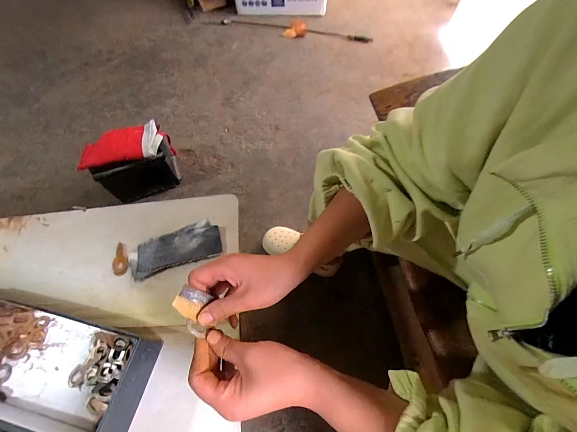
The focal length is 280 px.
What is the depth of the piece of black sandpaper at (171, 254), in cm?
45.4
